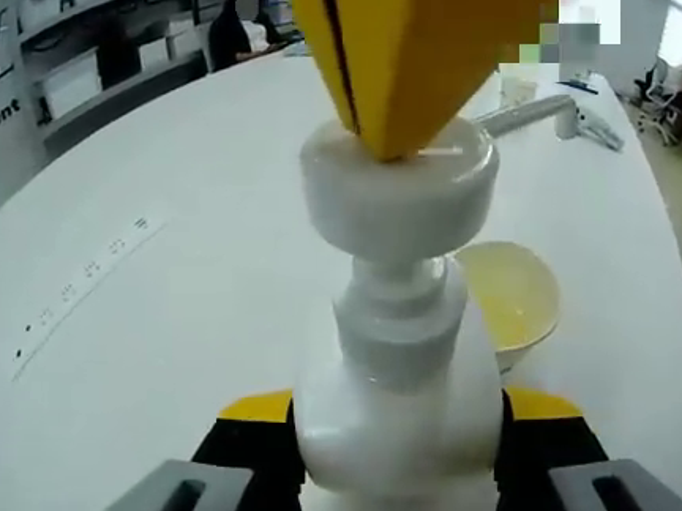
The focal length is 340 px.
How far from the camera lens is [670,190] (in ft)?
5.776

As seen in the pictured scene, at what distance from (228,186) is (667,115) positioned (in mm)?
4913

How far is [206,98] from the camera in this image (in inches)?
28.18

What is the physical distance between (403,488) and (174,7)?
316.9 centimetres

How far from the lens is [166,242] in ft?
1.095

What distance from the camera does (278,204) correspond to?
0.365m

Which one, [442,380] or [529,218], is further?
[529,218]

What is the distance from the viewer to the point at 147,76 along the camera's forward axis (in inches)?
71.14

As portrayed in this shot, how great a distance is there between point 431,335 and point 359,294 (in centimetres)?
1.7

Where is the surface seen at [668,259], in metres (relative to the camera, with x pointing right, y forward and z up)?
(0.386, 0.254, -0.008)

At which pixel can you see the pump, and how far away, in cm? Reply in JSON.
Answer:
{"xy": [398, 191], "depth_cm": 5.1}

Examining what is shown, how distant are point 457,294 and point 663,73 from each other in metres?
5.168

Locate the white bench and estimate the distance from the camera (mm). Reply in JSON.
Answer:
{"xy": [172, 262], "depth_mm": 311}

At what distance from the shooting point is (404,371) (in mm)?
73

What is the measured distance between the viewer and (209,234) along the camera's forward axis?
1.105 feet

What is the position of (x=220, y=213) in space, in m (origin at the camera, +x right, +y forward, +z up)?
(-0.139, 0.361, 0.046)

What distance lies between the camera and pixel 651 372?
0.566ft

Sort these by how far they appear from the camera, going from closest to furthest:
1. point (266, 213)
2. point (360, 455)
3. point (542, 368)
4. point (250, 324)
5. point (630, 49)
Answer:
point (360, 455) → point (542, 368) → point (250, 324) → point (266, 213) → point (630, 49)

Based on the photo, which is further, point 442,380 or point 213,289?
point 213,289
